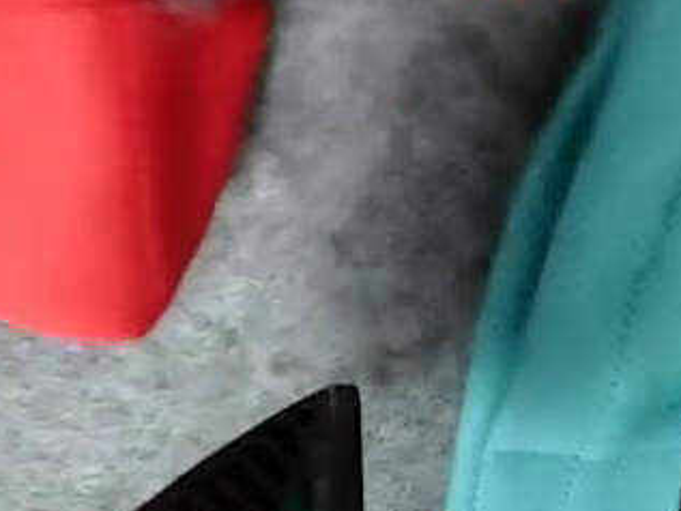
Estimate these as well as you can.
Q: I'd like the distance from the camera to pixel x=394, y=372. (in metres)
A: 0.134
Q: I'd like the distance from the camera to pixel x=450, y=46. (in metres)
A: 0.100
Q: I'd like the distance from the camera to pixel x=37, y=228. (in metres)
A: 0.087
